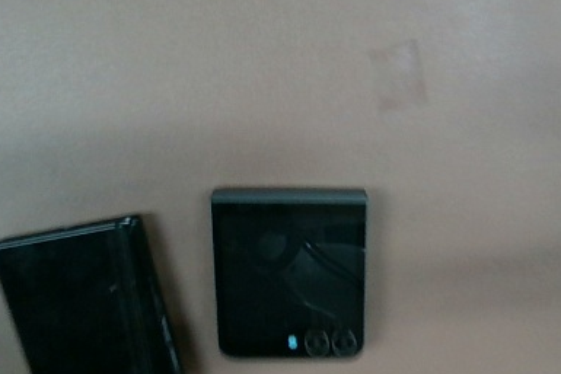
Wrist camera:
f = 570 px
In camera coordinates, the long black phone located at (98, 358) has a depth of 10.8 inches.
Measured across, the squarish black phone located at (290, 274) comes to 2.8 inches.
